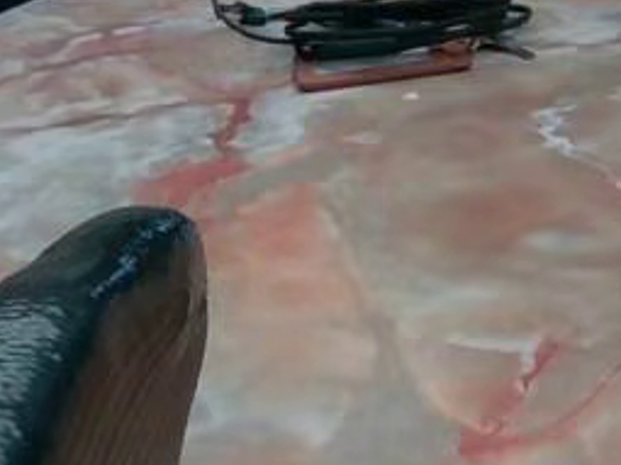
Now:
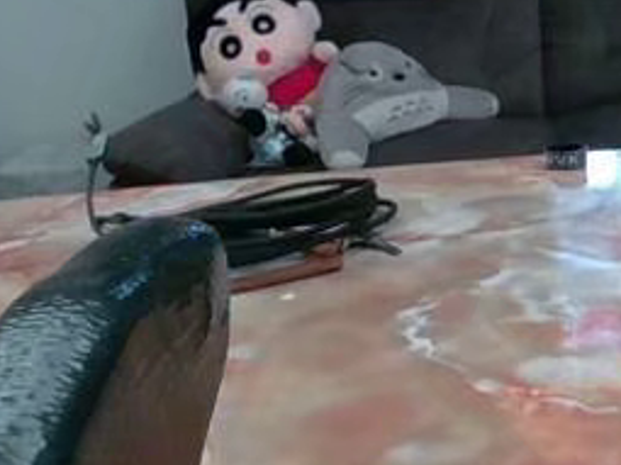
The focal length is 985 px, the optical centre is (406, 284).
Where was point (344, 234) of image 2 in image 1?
[475, 34]
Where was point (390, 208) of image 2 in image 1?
[523, 14]
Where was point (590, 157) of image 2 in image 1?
out of view
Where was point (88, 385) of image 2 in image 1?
on the gripper
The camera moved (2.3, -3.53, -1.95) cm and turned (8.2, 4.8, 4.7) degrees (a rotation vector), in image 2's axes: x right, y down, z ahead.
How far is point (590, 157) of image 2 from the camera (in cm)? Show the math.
Match in image 1: out of view, so can't triangulate
Depth by eye ≈ 81.8 cm
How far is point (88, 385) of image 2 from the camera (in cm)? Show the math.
Match in image 1: it moves with the camera, so can't triangulate
Depth by eye ≈ 6.7 cm
